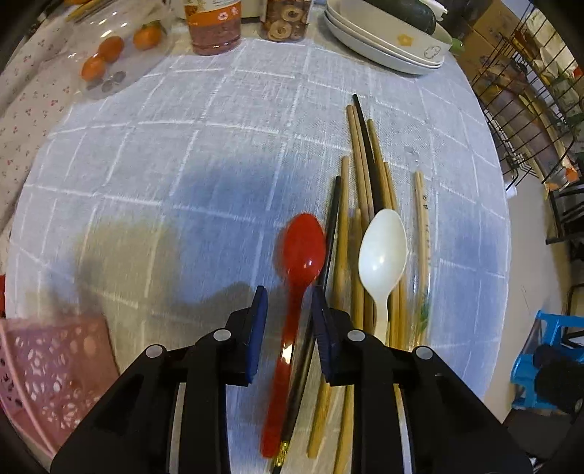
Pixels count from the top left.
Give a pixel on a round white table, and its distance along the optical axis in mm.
I can't find the round white table in this picture.
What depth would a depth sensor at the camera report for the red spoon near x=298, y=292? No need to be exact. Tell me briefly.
Roughly 137mm from the viewpoint.
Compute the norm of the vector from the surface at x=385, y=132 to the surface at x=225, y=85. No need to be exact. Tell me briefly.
Just about 149mm.
